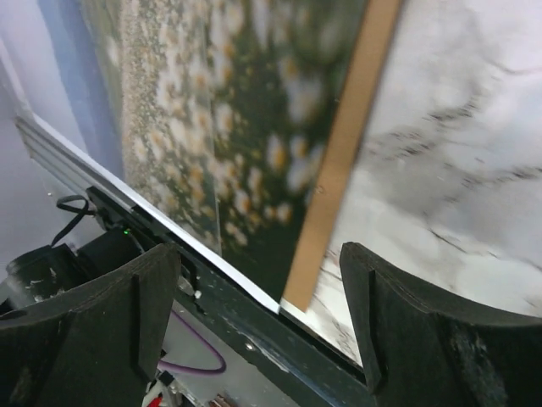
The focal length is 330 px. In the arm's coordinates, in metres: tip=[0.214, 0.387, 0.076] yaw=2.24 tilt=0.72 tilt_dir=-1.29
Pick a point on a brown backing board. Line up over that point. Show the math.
Brown backing board: pixel (381, 14)
Where the gripper would land: (323, 195)
Offset right in the picture: about 0.018 m
Offset up in the picture: about 0.089 m
Picture right, in the arm's axes = (cos(yaw), sin(yaw)) = (cos(2.24), sin(2.24)) = (-0.620, 0.784)
Picture up, in the arm's axes = (-sin(yaw), cos(yaw)) = (-0.784, -0.620)
Move = offset right * picture right + offset up * picture up = 0.018 * (-0.620, 0.784) + 0.089 * (-0.784, -0.620) = (-0.081, -0.041) m
Target = tip + move = (0.214, 0.387) + (-0.081, -0.041) = (0.133, 0.346) m
Length of the move = sqrt((-0.081)^2 + (-0.041)^2) = 0.091 m
Lined up before moving (within 0.02 m)? 0.091 >= 0.02, so no
